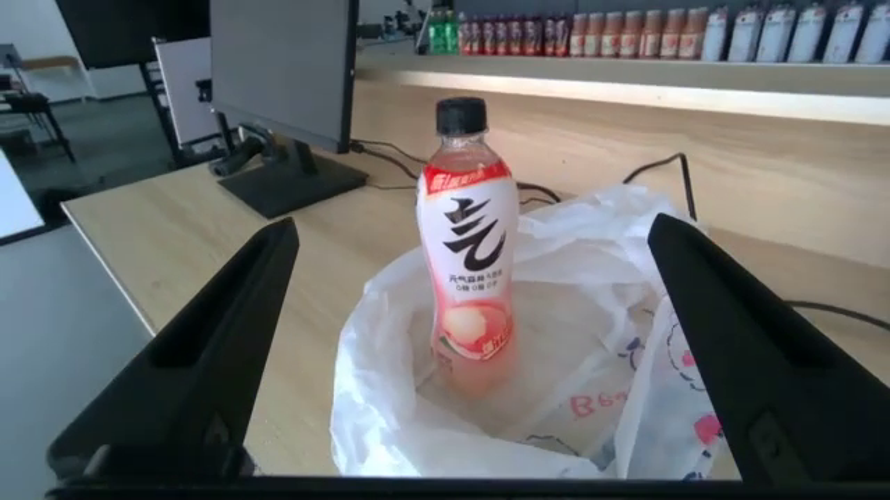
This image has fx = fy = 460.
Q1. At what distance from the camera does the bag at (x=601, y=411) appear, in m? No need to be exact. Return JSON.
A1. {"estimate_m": 0.31}

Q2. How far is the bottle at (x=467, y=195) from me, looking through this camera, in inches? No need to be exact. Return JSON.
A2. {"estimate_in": 10}

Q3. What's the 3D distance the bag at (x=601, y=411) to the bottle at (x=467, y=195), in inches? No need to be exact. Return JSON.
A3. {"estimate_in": 7}

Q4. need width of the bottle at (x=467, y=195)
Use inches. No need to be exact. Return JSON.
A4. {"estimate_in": 2}

